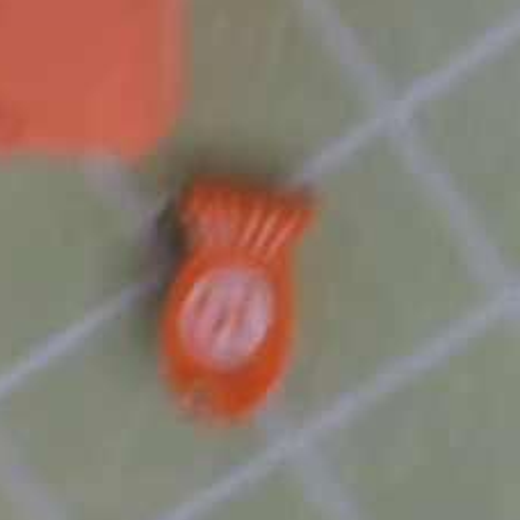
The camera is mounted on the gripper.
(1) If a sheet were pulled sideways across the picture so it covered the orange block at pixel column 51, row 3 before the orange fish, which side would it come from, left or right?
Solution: left
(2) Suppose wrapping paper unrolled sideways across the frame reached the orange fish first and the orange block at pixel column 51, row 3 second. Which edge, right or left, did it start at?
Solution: right
